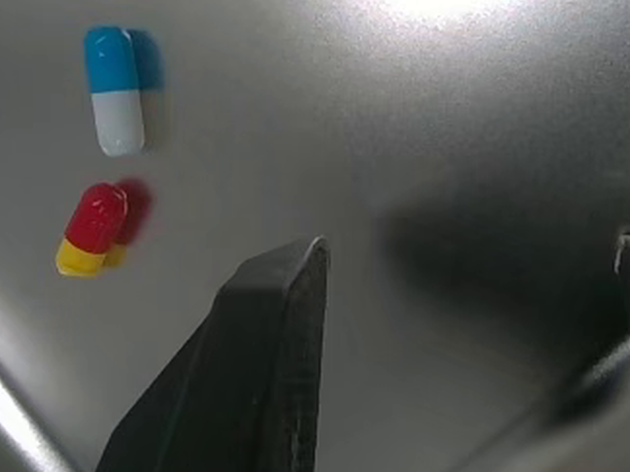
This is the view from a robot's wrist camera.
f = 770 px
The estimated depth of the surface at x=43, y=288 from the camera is 149 millimetres.
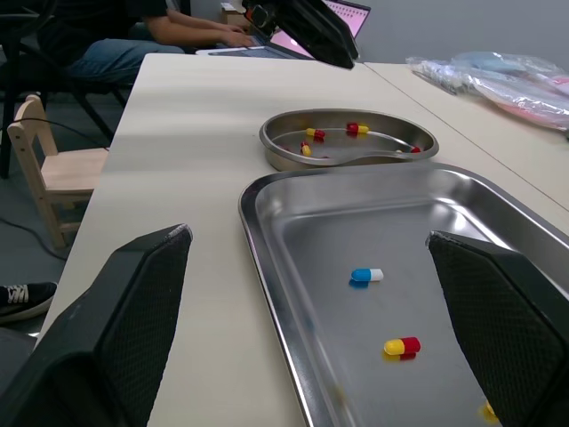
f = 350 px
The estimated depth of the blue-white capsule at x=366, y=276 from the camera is 217 millimetres.
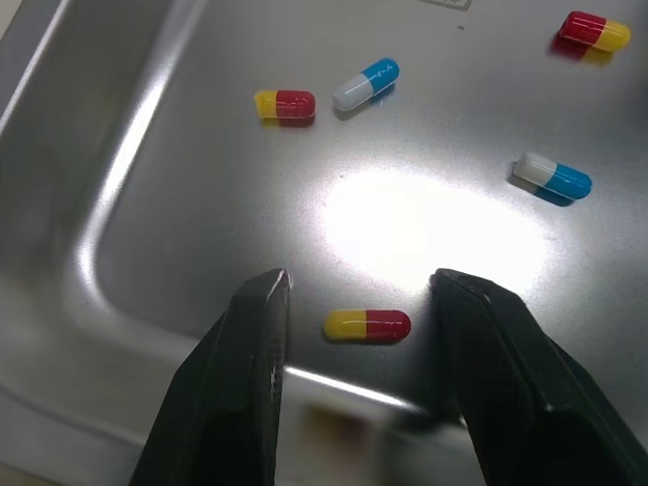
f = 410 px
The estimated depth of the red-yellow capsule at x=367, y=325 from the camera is 98 millimetres.
